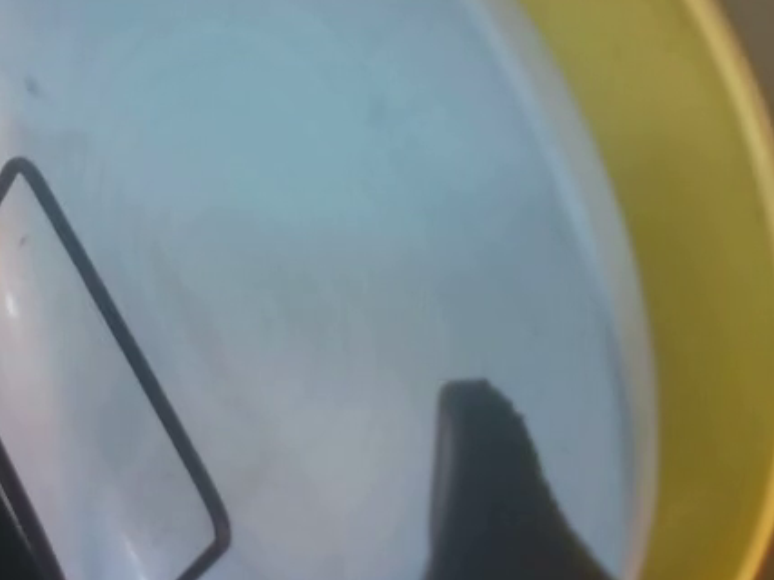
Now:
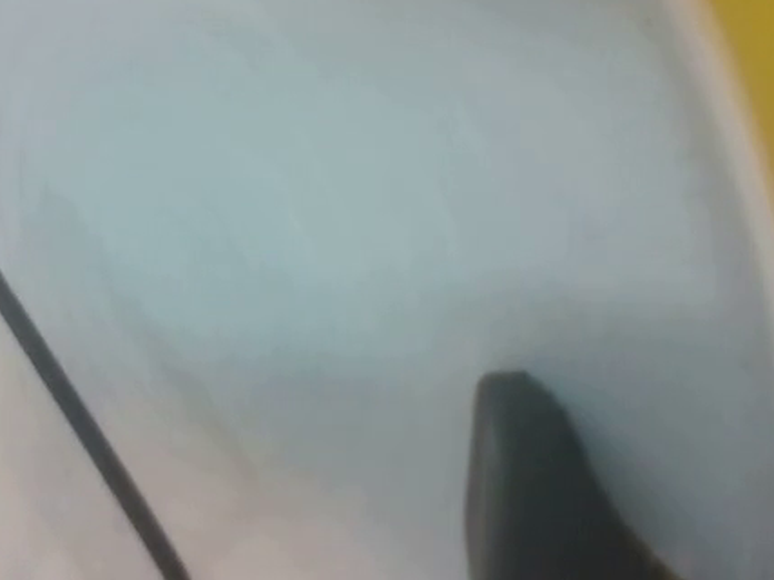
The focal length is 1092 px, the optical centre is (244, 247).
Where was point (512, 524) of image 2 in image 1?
on the gripper
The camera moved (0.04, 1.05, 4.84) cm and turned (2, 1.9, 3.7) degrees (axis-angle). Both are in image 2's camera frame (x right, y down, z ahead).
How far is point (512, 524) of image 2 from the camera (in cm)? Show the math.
Match in image 1: it moves with the camera, so can't triangulate
Depth by eye ≈ 8.4 cm
